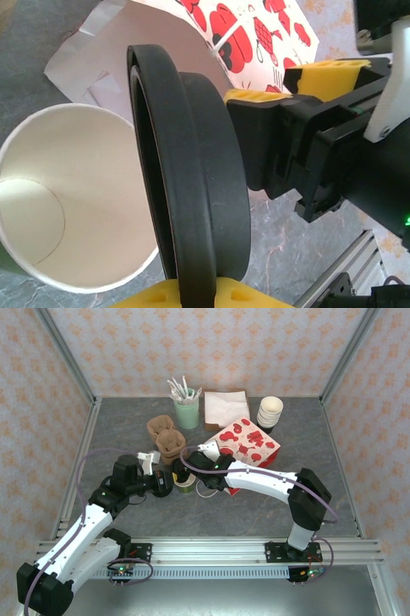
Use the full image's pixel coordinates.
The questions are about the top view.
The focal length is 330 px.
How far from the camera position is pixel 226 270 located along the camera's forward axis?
3.39 inches

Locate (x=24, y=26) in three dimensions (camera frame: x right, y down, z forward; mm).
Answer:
(-146, -103, 267)

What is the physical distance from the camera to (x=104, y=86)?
0.26 metres

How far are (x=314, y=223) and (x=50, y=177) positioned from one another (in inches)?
17.58

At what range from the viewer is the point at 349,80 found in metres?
0.22

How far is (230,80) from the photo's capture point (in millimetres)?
274

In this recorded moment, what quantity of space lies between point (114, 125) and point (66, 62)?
0.12m

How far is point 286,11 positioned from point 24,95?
304 mm

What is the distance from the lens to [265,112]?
0.558 ft

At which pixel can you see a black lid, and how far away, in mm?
[197, 198], 69 mm

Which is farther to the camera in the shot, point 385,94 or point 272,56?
point 272,56

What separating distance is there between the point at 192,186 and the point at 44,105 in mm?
234

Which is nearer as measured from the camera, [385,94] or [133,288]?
[385,94]

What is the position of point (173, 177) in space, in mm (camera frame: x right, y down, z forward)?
(-7, 5, 69)

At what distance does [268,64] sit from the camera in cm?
32.8

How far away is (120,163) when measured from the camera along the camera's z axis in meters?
0.18

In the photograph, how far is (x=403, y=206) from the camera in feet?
0.51

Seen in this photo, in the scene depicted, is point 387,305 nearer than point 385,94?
No
